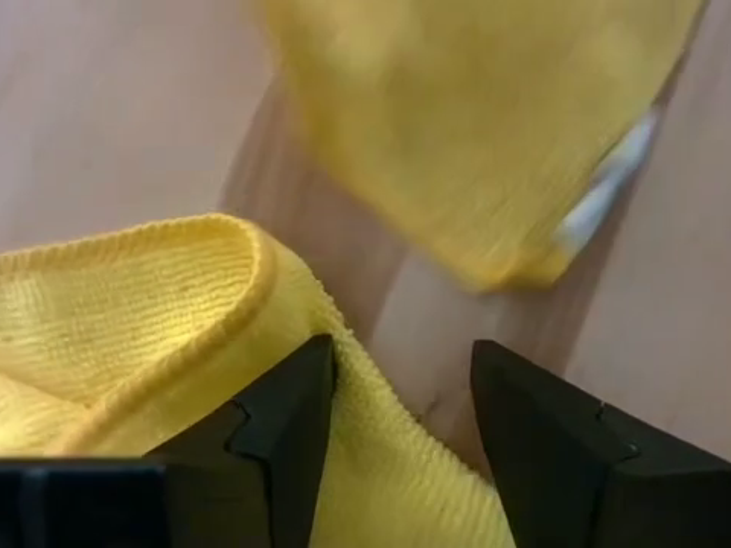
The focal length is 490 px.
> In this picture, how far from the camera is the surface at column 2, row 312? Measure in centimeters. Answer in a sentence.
Judging by eye, the surface at column 2, row 312 is 9.6 cm from the camera.
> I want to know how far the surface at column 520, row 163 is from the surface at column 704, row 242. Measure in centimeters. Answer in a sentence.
A string stretched from the surface at column 520, row 163 to the surface at column 704, row 242 would measure 4.4 cm.
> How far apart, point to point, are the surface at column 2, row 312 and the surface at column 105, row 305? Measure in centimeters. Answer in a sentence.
The Euclidean distance from the surface at column 2, row 312 to the surface at column 105, row 305 measures 2.0 cm.
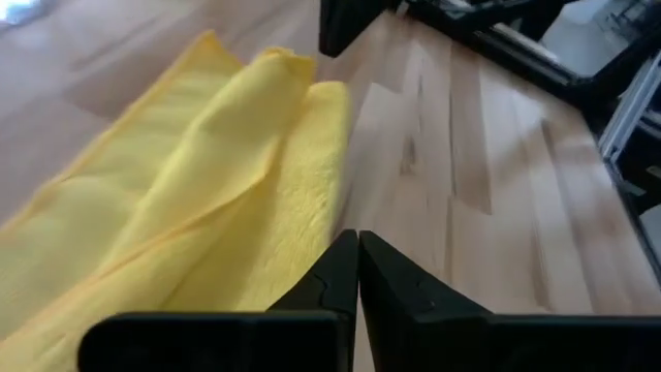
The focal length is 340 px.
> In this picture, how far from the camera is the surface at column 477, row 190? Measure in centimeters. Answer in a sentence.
Judging by eye, the surface at column 477, row 190 is 28.4 cm from the camera.
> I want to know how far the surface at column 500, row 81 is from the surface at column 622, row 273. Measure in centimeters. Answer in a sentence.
A string stretched from the surface at column 500, row 81 to the surface at column 622, row 273 would measure 26.7 cm.
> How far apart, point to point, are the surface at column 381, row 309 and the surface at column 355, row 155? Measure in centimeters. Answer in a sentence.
The Euclidean distance from the surface at column 381, row 309 to the surface at column 355, row 155 measures 18.6 cm.
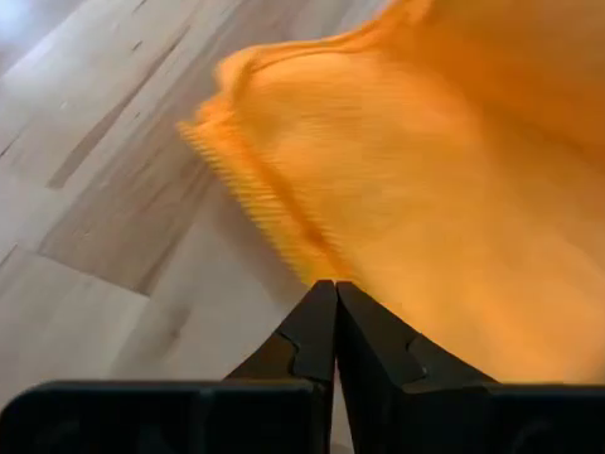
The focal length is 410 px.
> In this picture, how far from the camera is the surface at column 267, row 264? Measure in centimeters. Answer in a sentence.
Judging by eye, the surface at column 267, row 264 is 13.2 cm from the camera.
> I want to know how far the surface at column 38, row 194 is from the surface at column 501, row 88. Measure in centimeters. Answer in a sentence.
A string stretched from the surface at column 38, row 194 to the surface at column 501, row 88 would measure 18.5 cm.
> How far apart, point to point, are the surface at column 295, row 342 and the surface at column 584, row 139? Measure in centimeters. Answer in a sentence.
The Euclidean distance from the surface at column 295, row 342 to the surface at column 584, row 139 measures 17.5 cm.
